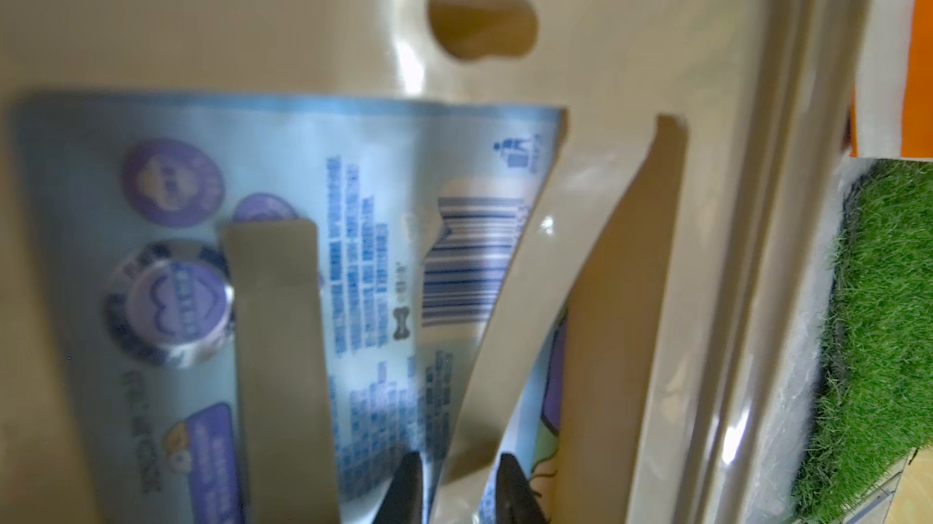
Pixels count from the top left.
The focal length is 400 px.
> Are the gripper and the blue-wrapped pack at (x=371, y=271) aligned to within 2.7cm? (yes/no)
no
